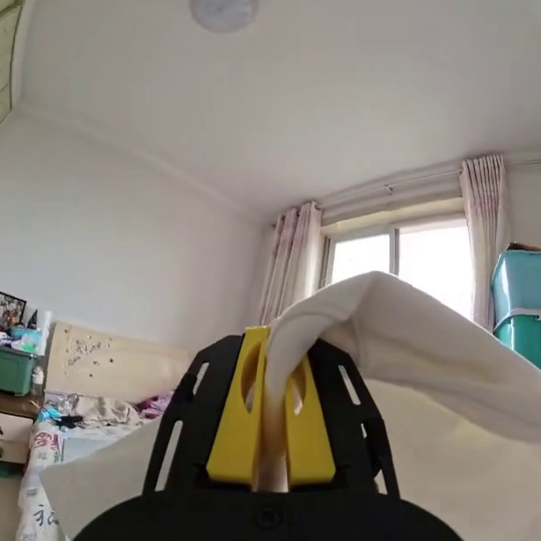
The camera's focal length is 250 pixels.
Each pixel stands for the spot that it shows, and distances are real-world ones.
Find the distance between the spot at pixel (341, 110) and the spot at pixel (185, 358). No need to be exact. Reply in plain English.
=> ~2.4 meters
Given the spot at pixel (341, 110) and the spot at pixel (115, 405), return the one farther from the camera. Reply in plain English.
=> The spot at pixel (341, 110).
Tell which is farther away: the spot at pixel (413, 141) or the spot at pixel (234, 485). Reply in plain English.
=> It would be the spot at pixel (413, 141).
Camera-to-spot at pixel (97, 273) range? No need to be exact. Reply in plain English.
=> The camera is 1.7 meters from the spot at pixel (97, 273).
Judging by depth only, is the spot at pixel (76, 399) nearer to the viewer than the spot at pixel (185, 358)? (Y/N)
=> Y
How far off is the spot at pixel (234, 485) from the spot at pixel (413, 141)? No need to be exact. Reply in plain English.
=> It's about 2.4 meters.
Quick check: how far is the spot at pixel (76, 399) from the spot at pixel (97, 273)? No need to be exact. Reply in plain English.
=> Just about 1.0 meters.
